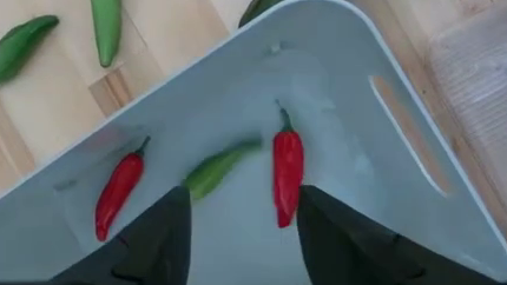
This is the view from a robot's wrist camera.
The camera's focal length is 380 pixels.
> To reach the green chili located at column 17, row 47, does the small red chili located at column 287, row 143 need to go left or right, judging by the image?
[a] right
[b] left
b
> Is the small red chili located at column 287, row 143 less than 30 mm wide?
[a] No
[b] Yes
b
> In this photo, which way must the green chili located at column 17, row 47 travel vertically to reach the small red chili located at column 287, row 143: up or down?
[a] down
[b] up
a
